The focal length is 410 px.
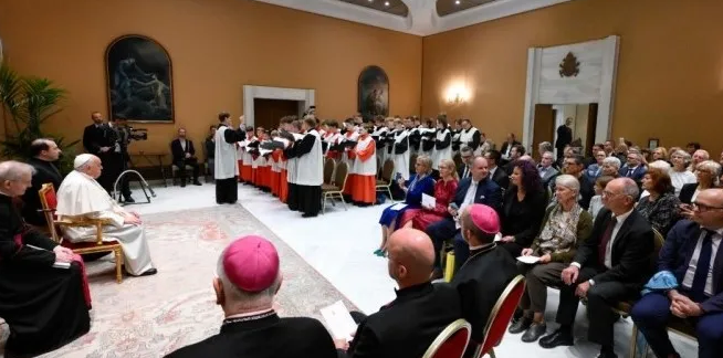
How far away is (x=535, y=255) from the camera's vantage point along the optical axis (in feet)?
11.4

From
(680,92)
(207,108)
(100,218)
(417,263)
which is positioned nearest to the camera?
(417,263)

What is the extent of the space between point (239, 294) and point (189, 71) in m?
10.7

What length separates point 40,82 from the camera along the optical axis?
296 inches

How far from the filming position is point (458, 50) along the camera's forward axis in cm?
1371

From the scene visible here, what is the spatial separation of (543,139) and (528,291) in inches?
422

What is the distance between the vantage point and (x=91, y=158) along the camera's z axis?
13.4 ft

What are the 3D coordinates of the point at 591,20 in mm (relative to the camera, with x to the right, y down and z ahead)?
(5764, -3968, 10149)

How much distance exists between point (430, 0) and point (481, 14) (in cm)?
166

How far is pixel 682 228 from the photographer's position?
8.79ft

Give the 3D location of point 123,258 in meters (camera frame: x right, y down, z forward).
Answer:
(-2.58, 0.86, 4.39)

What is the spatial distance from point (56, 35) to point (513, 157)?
994 cm

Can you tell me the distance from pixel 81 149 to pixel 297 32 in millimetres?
6601

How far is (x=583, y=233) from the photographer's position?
3297mm

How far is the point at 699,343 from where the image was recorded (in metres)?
2.37

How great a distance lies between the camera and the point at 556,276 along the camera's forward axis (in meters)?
3.13

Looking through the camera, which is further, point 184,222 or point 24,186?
point 184,222

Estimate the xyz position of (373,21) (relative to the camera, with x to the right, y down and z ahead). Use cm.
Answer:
(39, -533, 1374)

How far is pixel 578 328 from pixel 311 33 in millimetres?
11354

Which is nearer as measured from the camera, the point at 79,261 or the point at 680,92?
the point at 79,261

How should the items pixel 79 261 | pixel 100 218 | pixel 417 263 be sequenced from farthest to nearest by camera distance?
pixel 100 218
pixel 79 261
pixel 417 263

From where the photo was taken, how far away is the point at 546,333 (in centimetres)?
328

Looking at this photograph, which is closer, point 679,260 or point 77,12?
point 679,260
